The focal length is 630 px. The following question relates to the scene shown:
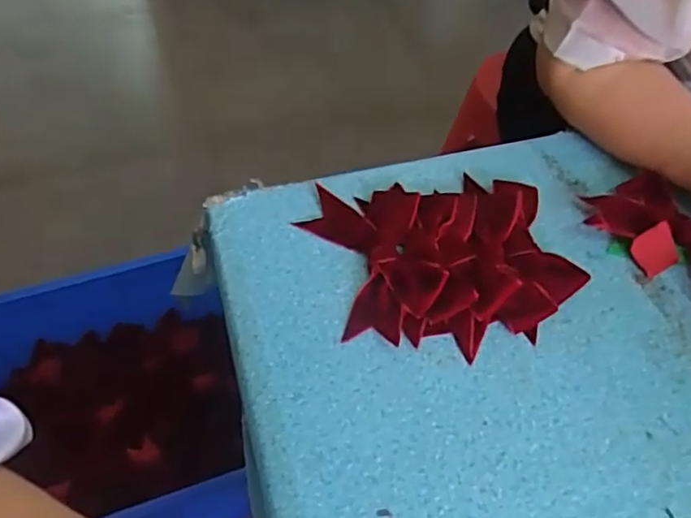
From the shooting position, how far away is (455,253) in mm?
479

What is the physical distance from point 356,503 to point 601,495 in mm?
154

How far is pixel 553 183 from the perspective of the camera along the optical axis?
542 mm

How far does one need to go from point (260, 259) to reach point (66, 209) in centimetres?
124.2

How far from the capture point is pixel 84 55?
1.91 metres

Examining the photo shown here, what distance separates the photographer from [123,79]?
1.84 metres

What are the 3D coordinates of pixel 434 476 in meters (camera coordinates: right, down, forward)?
(0.056, 0.137, 0.394)

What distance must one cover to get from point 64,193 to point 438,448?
139.8 cm

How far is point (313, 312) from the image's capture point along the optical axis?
1.510 ft

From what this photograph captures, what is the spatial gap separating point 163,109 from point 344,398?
156.6 cm

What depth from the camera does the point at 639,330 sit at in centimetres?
46.0

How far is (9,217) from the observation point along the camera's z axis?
157.7 cm

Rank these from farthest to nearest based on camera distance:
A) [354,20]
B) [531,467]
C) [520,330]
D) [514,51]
[354,20]
[514,51]
[520,330]
[531,467]

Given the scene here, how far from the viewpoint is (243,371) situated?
1.418 ft

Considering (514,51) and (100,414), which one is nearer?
(514,51)

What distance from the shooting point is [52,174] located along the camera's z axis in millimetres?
1557

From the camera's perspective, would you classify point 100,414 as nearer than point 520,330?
No

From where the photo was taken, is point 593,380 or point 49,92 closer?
point 593,380

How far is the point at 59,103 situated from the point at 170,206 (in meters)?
0.58

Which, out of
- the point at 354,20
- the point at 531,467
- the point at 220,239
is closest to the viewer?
the point at 531,467

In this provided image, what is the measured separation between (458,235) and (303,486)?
219 millimetres

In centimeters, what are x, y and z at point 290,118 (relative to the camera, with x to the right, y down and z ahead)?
(-15.3, -39.0, 176.2)

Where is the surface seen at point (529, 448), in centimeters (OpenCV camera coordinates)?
(12.0, 12.4, 40.7)
